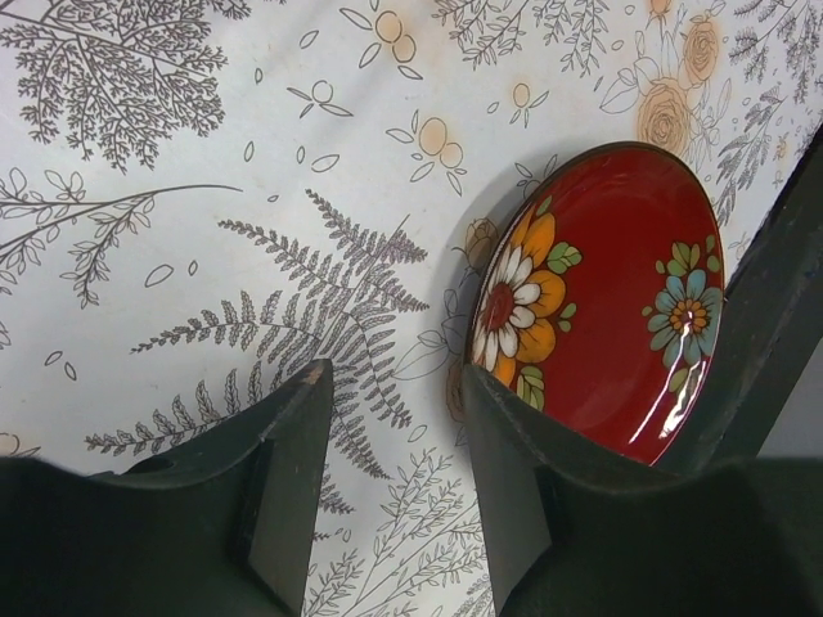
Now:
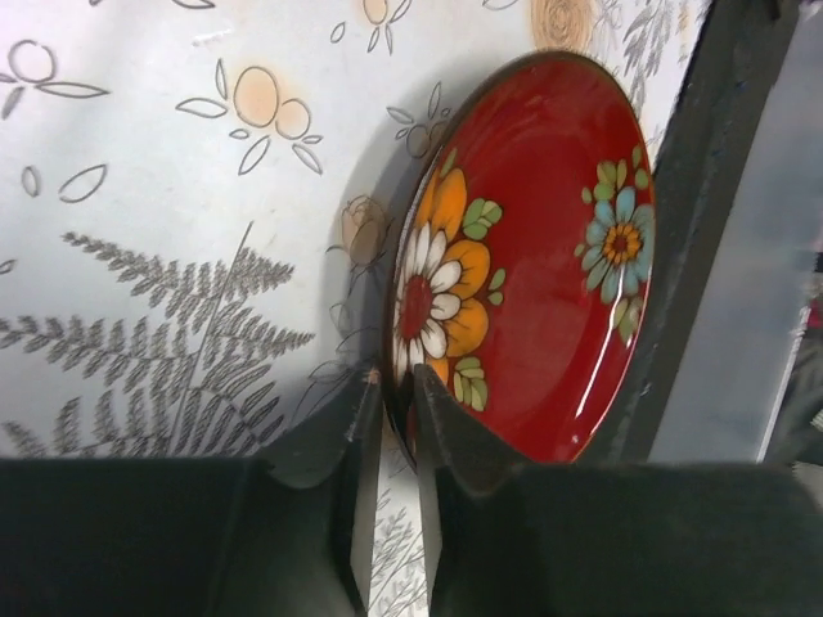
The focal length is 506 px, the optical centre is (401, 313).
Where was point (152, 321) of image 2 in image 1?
[334, 258]
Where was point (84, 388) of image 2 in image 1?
[286, 286]
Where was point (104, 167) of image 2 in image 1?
[338, 156]
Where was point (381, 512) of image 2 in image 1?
[441, 472]
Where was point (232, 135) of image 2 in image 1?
[412, 156]
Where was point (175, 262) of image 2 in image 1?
[358, 225]
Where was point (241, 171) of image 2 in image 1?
[411, 179]
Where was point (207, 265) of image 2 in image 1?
[376, 233]
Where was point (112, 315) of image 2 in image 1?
[315, 246]
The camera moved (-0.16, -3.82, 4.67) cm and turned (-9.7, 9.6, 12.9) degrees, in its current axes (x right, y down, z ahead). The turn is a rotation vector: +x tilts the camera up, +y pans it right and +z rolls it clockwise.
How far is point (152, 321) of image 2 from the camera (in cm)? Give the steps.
Match in image 1: (334, 258)
Lens distortion: small
Without the rotation = (334, 258) rotated by (9.7, -9.6, -12.9) degrees = (220, 193)
Parallax in y = 193 - 321 = -128 px
Pixels from centre = 193 - 313 = -120 px
Depth = (focal length * move down - pixels from centre * move ahead) / parallax = (506 * (-3.82) - (-120) * 4.67) / (-128) = (-1932.92 - (-560.4)) / (-128) = -1372.52 / (-128) = 10.7 cm
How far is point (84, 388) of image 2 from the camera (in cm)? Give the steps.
Match in image 1: (286, 286)
Lens distortion: small
Without the rotation = (286, 286) rotated by (9.7, -9.6, -12.9) degrees = (176, 234)
Parallax in y = 234 - 388 = -154 px
Pixels from centre = 234 - 313 = -79 px
Depth = (focal length * move down - pixels from centre * move ahead) / parallax = (506 * (-3.82) - (-79) * 4.67) / (-154) = (-1932.92 - (-368.93)) / (-154) = -1563.99 / (-154) = 10.2 cm
